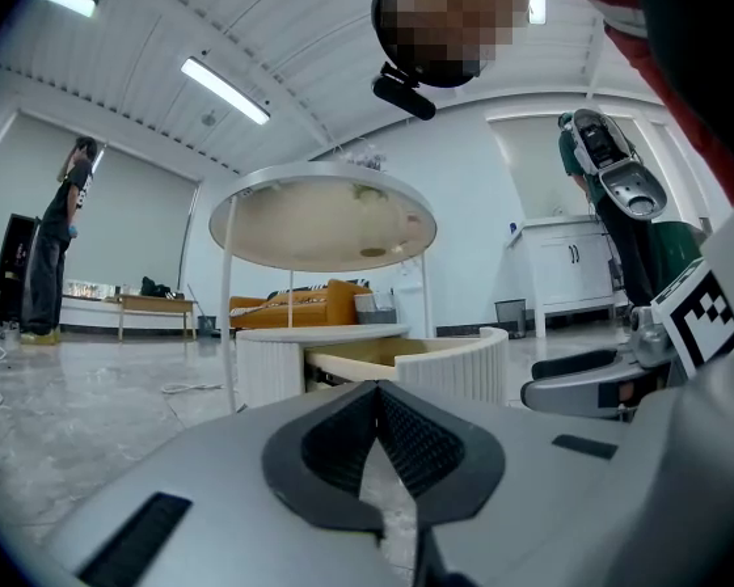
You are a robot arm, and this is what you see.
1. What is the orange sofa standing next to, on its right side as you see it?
The orange sofa is next to a pale bin or basket.
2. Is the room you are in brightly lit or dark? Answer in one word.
Bright
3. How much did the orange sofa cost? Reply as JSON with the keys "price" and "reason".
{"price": null, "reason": "I can't tell what the sofa cost from a photo."}
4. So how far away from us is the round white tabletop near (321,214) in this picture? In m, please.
The camera is 0.39 meters from the round white tabletop near (321,214).
